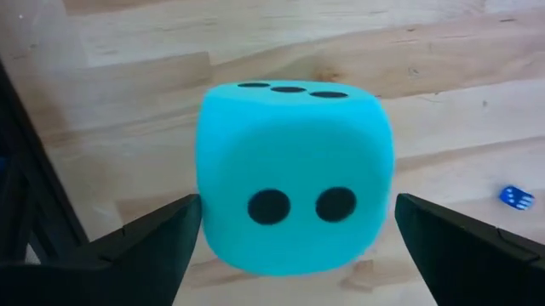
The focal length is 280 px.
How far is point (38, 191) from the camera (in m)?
0.164
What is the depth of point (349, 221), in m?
0.102
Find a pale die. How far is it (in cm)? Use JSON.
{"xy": [294, 171], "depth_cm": 9.4}
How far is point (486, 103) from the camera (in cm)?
18.3
